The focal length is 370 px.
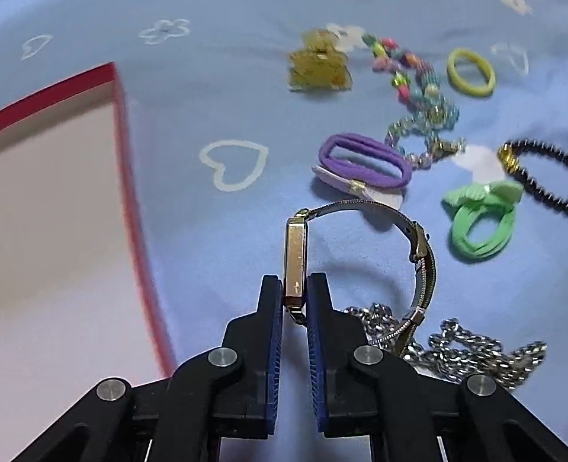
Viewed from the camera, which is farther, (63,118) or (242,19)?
(242,19)

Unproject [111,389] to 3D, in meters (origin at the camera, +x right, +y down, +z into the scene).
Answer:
(-0.039, 0.037, 0.071)

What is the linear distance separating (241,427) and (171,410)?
0.02m

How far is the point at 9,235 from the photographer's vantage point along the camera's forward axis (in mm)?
172

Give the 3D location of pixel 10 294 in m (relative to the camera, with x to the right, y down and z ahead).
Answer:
(-0.148, 0.039, 0.155)

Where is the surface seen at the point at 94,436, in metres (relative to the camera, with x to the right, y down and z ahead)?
(-0.038, 0.042, 0.057)

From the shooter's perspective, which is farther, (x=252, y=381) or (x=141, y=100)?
(x=141, y=100)

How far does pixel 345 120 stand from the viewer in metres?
0.20

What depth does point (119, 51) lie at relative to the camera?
24.0 centimetres

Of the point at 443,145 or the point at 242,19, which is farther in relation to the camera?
the point at 242,19

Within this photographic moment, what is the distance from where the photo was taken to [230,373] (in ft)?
0.26

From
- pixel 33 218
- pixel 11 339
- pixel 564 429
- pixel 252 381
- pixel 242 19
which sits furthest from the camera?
pixel 242 19

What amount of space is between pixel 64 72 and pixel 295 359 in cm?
27.1

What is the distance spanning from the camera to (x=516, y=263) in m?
0.15

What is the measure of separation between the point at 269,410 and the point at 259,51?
0.730 feet

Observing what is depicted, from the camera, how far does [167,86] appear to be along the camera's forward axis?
216 mm

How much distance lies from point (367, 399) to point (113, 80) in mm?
222

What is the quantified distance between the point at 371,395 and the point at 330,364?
0.042ft

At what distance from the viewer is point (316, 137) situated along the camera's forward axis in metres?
0.19

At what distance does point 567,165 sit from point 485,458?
198 mm

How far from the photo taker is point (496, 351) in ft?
0.43

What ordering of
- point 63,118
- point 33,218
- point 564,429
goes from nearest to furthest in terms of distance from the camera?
1. point 564,429
2. point 33,218
3. point 63,118

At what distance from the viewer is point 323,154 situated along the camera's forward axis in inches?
7.04
